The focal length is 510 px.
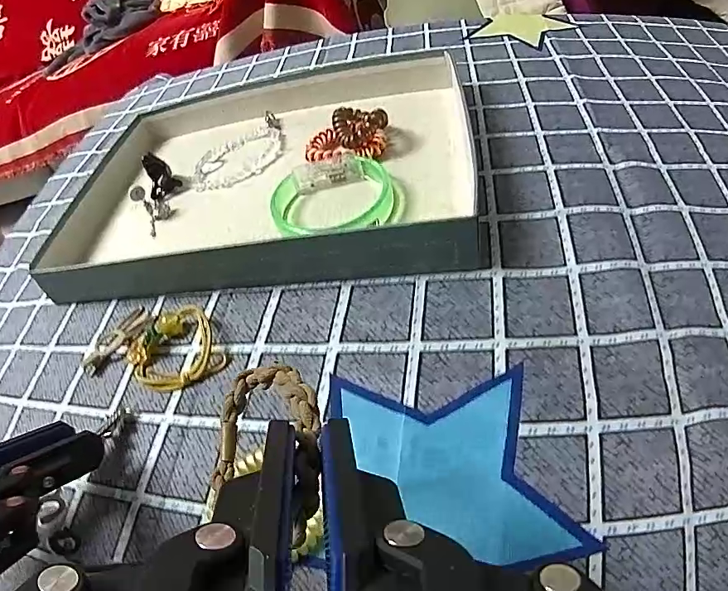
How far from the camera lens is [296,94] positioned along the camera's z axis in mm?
410

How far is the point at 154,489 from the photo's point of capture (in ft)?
0.69

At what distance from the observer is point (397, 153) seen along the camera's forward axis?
0.34 m

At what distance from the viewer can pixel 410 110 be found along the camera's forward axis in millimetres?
378

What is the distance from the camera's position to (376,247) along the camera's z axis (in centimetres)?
25.2

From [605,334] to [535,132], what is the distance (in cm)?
17.2

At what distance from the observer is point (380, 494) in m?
0.09

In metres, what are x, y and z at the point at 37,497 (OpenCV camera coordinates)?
(-0.127, 0.080, 0.160)

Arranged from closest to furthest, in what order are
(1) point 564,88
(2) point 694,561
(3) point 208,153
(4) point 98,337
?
(2) point 694,561 → (4) point 98,337 → (1) point 564,88 → (3) point 208,153

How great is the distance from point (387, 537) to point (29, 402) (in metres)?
0.28

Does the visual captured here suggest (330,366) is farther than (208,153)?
No

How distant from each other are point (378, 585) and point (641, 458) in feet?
0.51

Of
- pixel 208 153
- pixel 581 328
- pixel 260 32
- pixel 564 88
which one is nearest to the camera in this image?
pixel 581 328

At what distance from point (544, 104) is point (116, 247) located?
1.112 ft

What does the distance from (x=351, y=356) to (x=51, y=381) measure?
191mm

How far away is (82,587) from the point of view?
5.5 centimetres

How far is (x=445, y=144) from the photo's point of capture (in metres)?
0.34

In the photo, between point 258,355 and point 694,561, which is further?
point 258,355

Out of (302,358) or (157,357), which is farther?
(157,357)

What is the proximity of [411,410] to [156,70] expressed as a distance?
116.7 cm

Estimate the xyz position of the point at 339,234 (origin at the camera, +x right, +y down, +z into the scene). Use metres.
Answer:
(-0.012, -0.030, 0.248)

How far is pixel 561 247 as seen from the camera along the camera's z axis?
0.26m

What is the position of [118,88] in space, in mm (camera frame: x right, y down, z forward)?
(-610, -535, 1113)
